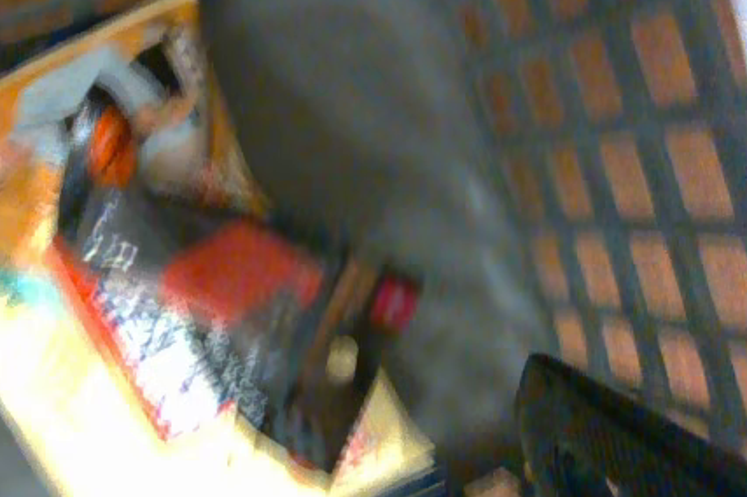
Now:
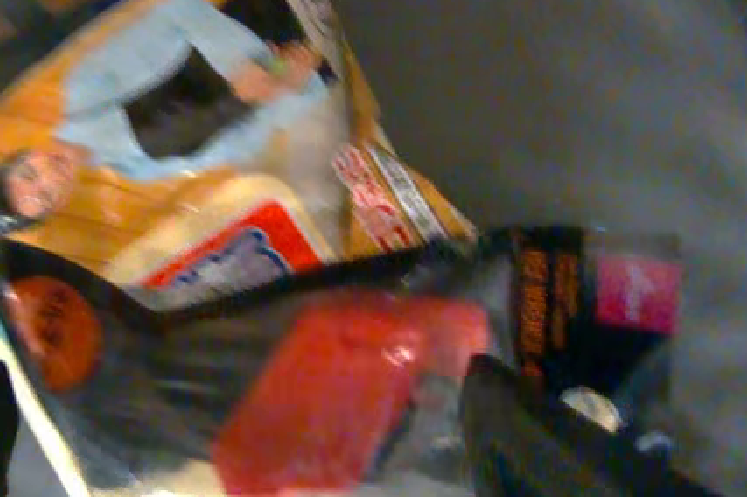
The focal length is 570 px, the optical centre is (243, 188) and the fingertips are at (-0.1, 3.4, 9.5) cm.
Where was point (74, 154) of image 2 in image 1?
[21, 152]
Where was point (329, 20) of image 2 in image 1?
[201, 81]
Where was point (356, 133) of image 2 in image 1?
[209, 161]
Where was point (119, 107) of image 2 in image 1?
[56, 123]
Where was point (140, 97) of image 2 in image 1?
[70, 117]
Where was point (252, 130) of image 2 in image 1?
[142, 151]
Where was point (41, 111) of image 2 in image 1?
out of view
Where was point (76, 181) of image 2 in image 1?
[20, 171]
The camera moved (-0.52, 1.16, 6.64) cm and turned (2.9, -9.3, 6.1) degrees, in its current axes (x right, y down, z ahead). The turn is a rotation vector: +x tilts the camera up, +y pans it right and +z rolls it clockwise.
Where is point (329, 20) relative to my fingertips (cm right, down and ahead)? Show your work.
In image 1: (201, 81)
Lens distortion: small
Without the rotation = (201, 81) rotated by (-2.9, 9.3, -6.1) degrees = (284, 111)
Disparity in y = 111 - 20 = 91 px
Pixels from centre = 111 - 188 = -77 px
Depth = (focal length × move down - pixels from centre × move ahead) / disparity = (570 × 1.16 - (-77) × 6.64) / 91 = (661.2 - (-511.28)) / 91 = 1172.48 / 91 = 12.9 cm
Right of the camera = (x - centre x) × depth / focal length = (329 - 243) × 12.9 / 570 = 1.9 cm
Down from the camera = (y - centre y) × depth / focal length = (20 - 188) × 12.9 / 570 = -3.8 cm
From the fingertips = (right, down, depth) - fingertips = (1.9, -3.8, 12.9) - (-0.1, 3.4, 9.5) = (2.0, -7.2, 3.4) cm
Would the fingertips close on that exact spot? no
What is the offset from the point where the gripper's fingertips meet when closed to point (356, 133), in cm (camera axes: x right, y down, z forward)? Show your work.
In image 1: (209, 161)
Lens distortion: small
Without the rotation = (209, 161) rotated by (-2.9, 9.3, -6.1) degrees = (300, 189)
Disparity in x = 300 - 356 = -56 px
Pixels from centre = 300 - 243 = 57 px
Depth = (focal length × move right - pixels from centre × move ahead) / disparity = (570 × (-0.52) - 57 × 6.64) / (-56) = (-296.4 - 378.48) / (-56) = -674.88 / (-56) = 12.1 cm
Right of the camera = (x - centre x) × depth / focal length = (356 - 243) × 12.1 / 570 = 2.4 cm
Down from the camera = (y - centre y) × depth / focal length = (133 - 188) × 12.1 / 570 = -1.2 cm
From the fingertips = (right, down, depth) - fingertips = (2.4, -1.2, 12.1) - (-0.1, 3.4, 9.5) = (2.5, -4.6, 2.6) cm
Would the fingertips close on that exact spot? no
